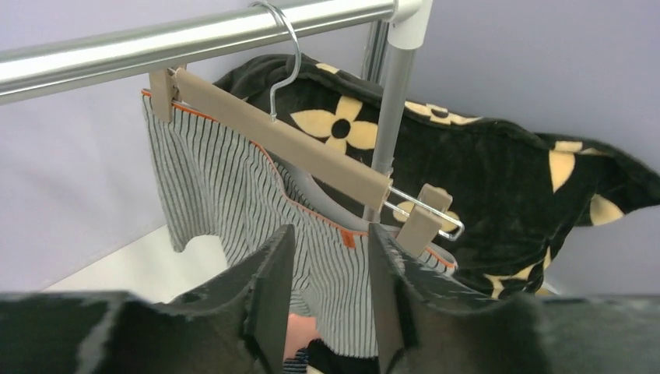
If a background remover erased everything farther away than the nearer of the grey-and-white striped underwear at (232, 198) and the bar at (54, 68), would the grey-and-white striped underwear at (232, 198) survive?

no

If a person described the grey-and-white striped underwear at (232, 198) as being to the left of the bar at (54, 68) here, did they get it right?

no

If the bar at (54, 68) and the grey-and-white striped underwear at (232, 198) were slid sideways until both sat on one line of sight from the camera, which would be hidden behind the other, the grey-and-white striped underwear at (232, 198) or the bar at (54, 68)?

the grey-and-white striped underwear

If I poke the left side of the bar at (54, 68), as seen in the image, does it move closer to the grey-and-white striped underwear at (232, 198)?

yes

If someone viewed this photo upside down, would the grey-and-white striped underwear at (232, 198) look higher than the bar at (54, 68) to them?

yes

